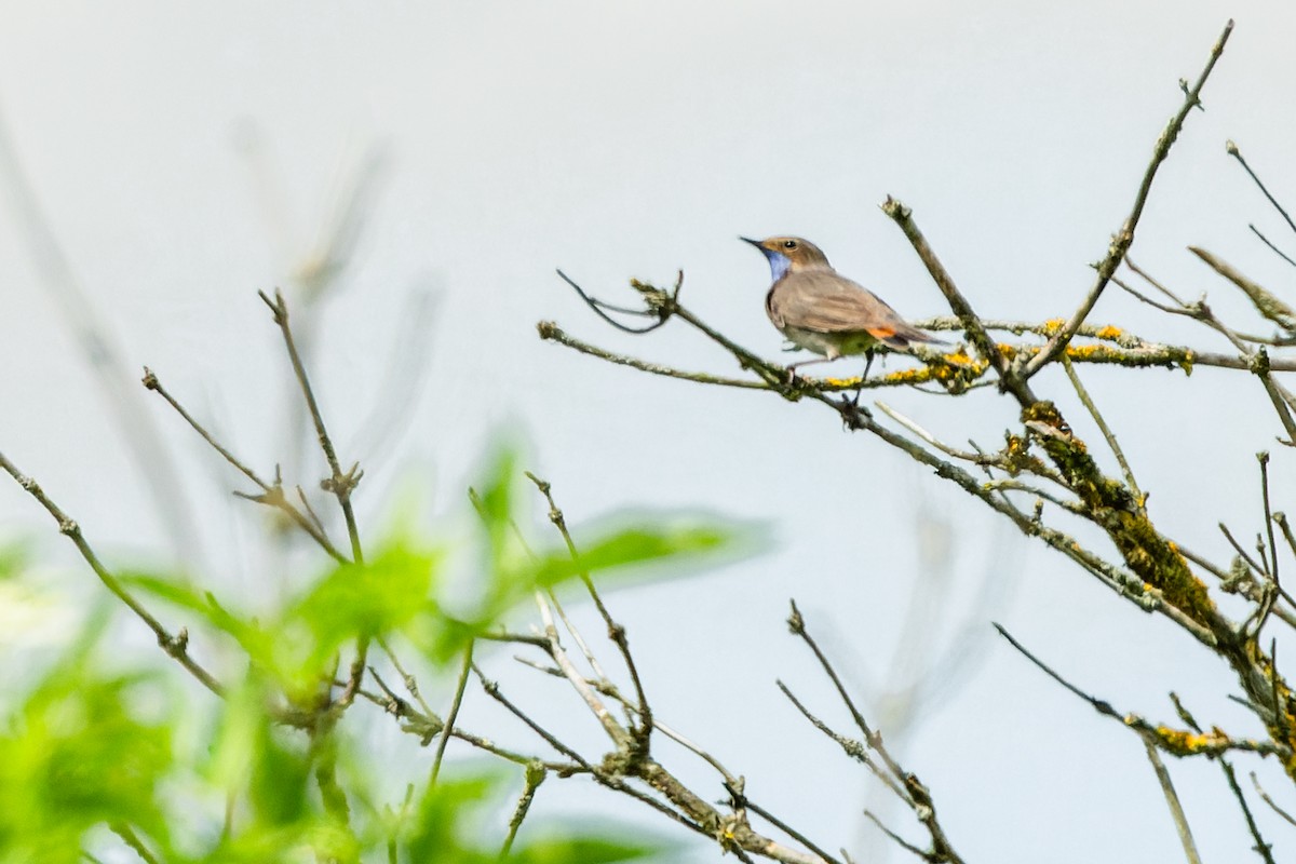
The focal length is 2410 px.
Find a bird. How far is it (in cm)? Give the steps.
Position in the image: (827, 307)
Edge pixels: (739, 238), (946, 343)
Span in pixels = √((946 - 739)² + (343 - 238)²) = 232 px
Real span ≈ 13.3 cm
Distance from the camera = focal length · real span / span in pixels = 2410 · 13.3 / 232 = 138.2 cm
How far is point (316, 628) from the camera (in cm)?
56.4
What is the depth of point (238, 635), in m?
0.567
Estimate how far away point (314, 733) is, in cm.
57.3
